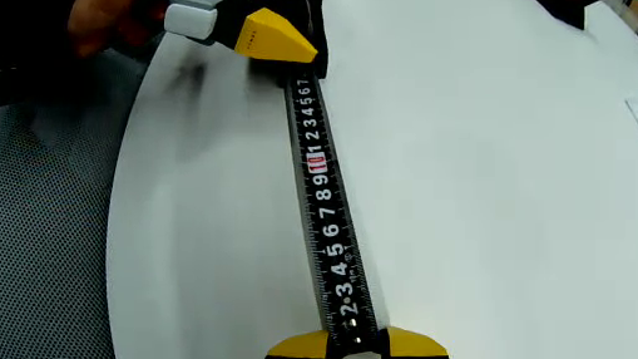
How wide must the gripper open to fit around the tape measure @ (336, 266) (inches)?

~0.9 in.

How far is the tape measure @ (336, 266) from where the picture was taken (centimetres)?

~11.5 cm.

